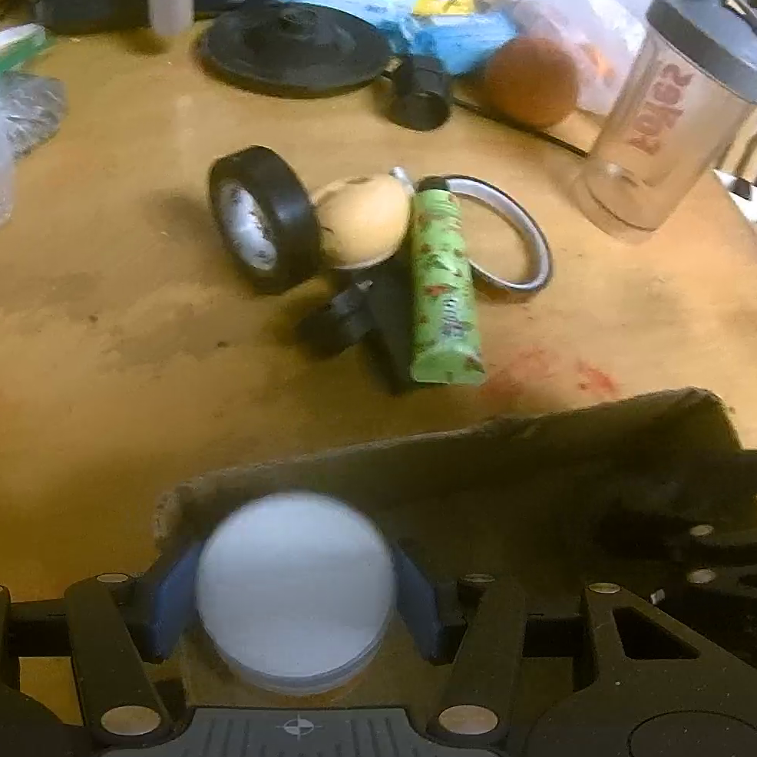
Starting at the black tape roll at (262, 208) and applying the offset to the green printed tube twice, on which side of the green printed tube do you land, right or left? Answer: right
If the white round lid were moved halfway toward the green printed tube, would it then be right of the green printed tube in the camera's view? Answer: no
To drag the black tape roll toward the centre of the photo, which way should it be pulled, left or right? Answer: right
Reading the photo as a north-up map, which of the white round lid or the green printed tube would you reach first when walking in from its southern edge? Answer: the white round lid
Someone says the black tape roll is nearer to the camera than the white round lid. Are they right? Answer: no
